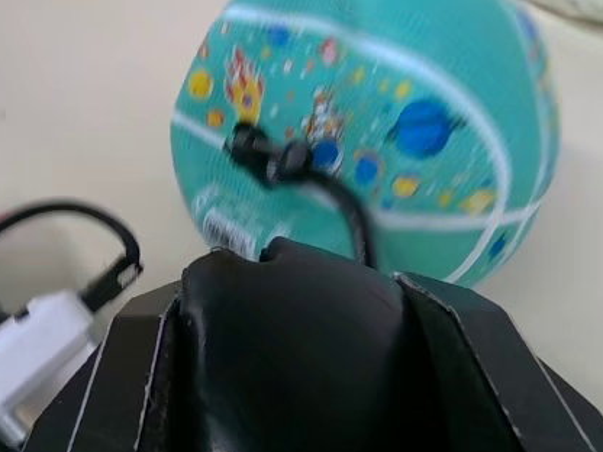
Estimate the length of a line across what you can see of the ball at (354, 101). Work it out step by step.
True size ≈ 16.9 cm
Edge pixels: (186, 80), (558, 127)
Size in pixels = √((558 − 186)² + (127 − 80)²) = 375 px
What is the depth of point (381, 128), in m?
0.224
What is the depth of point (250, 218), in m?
0.258
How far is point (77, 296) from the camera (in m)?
0.222
